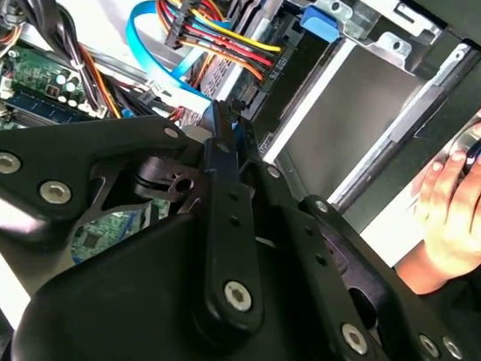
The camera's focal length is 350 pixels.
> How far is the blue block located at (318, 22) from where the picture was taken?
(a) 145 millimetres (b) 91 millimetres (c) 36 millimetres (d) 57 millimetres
a
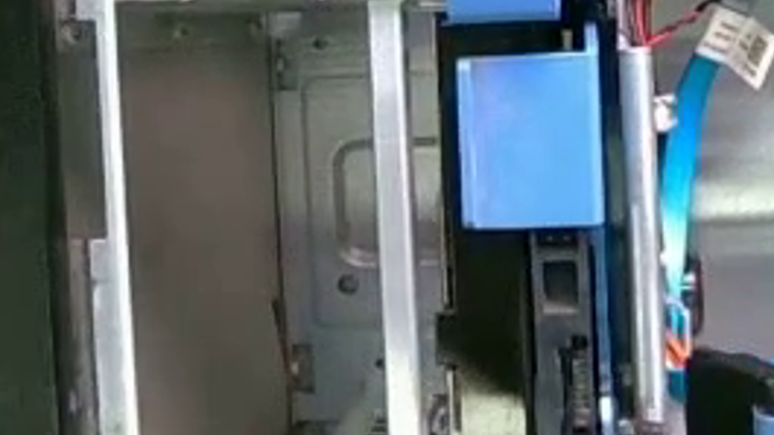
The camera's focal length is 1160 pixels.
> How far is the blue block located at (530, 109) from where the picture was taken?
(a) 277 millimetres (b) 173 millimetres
b
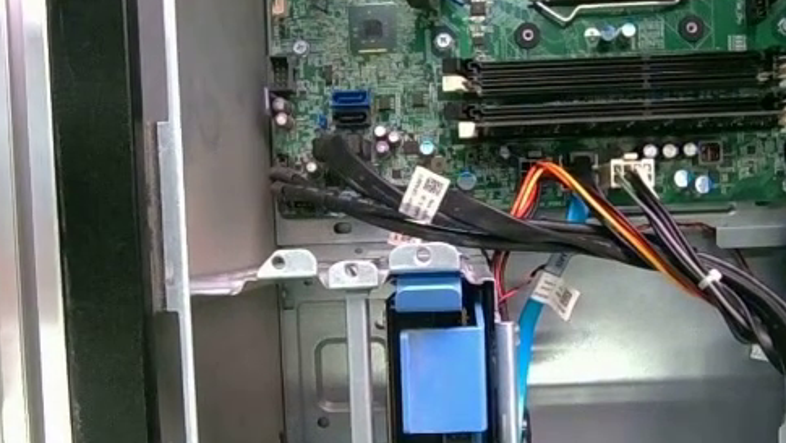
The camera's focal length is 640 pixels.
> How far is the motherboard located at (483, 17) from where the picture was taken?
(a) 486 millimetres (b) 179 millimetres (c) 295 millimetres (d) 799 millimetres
c
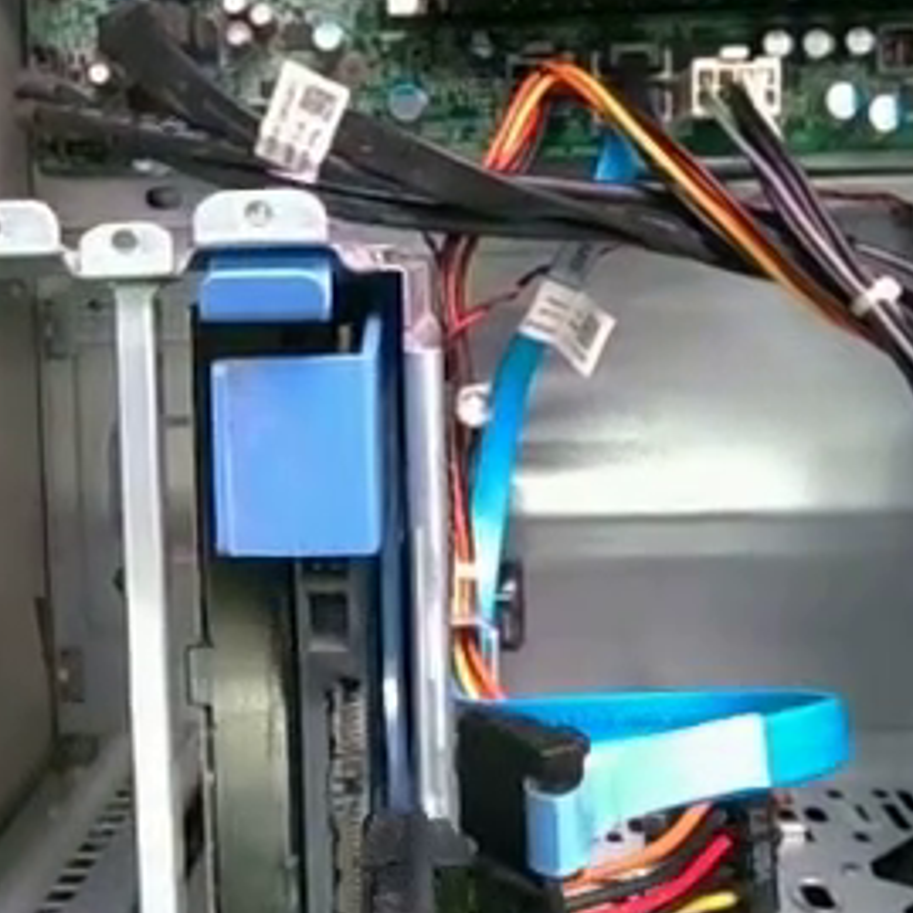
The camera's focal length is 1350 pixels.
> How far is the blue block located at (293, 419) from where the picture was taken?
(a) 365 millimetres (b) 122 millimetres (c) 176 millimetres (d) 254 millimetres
c
